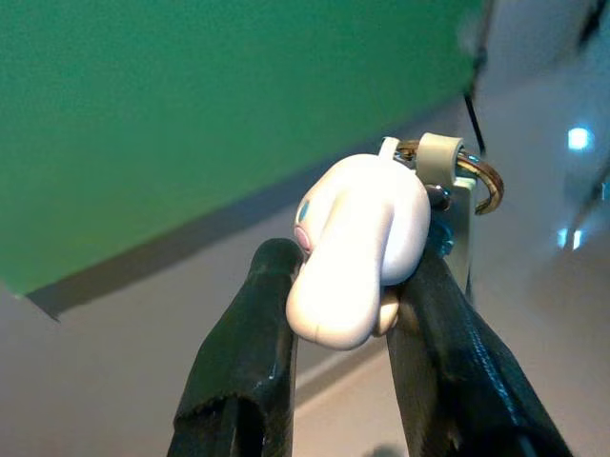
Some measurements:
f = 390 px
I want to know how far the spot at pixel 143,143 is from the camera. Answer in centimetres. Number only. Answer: 34.2
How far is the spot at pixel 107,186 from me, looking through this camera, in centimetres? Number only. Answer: 34.8
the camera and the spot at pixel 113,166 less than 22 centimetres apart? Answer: no
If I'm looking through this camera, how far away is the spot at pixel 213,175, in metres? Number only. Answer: 0.399
